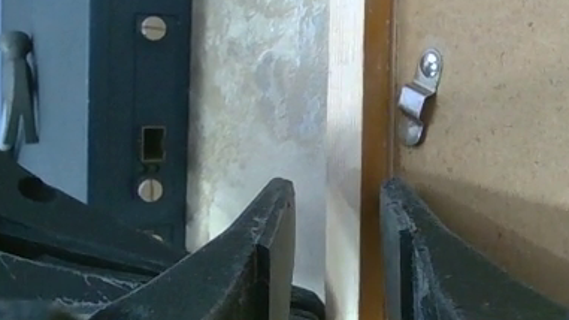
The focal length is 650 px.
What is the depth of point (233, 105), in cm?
25.1
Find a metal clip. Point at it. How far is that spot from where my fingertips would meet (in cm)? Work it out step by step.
Where the fingertips would meet: at (338, 192), depth ~ 15.0 cm
Metal clip: at (418, 91), depth ~ 14.5 cm
Forward = object depth - fingertip depth = 14.5 - 15.0 = -0.5 cm
Right of the fingertips ~ 1.8 cm
Down from the fingertips ~ -2.3 cm
Straight-line distance = sqrt(forward**2 + right**2 + down**2) = sqrt((-0.5)**2 + 1.8**2 + (-2.3)**2) = 3.0 cm
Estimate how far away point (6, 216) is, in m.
0.152
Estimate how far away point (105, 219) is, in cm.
16.5
